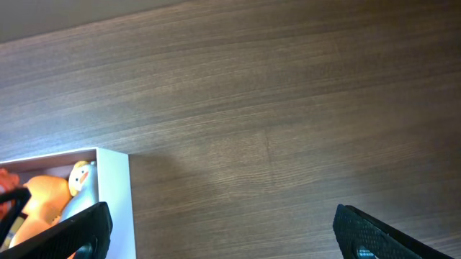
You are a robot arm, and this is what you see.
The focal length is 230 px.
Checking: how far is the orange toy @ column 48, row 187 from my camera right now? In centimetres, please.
33.8 cm
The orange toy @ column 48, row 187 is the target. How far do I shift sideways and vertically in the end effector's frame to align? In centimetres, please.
Left 26.4 cm; down 14.7 cm
